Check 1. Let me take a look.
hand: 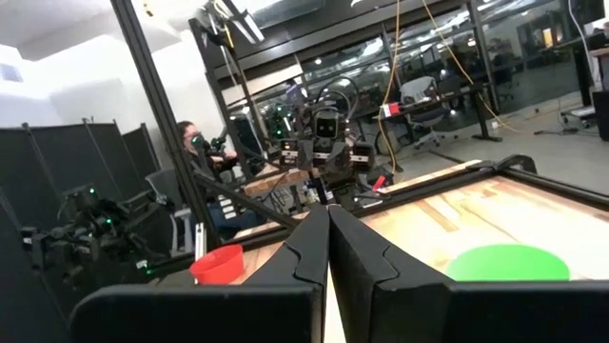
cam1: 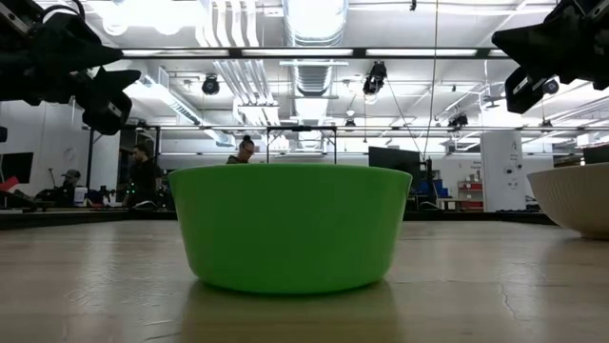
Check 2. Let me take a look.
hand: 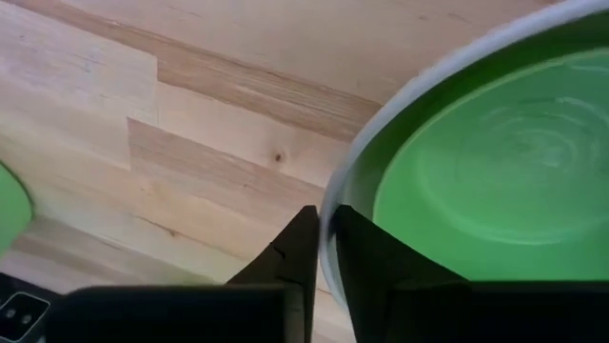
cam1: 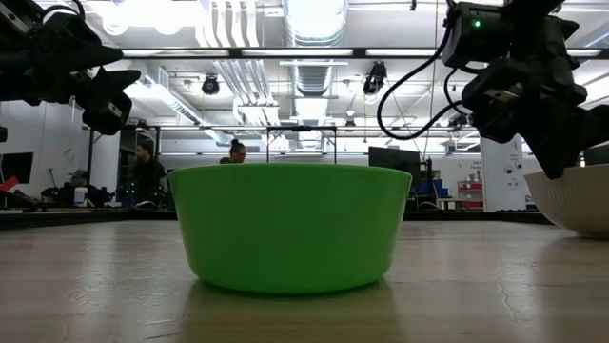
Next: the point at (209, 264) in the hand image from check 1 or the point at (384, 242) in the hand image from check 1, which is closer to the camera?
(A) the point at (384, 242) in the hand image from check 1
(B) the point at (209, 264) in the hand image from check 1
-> A
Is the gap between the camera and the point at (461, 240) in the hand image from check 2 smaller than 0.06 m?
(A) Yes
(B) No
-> B
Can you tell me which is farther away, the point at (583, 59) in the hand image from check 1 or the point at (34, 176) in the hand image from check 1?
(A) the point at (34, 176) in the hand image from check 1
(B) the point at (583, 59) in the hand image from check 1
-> B
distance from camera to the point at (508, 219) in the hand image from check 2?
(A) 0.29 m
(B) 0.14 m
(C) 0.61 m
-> B
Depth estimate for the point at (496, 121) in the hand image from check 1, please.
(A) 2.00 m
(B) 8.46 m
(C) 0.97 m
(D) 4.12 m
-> D
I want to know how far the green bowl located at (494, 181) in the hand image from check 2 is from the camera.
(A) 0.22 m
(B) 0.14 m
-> B
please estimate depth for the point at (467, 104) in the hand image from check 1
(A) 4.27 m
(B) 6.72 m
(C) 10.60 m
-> A
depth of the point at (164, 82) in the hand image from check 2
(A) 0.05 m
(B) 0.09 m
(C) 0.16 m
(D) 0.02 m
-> C
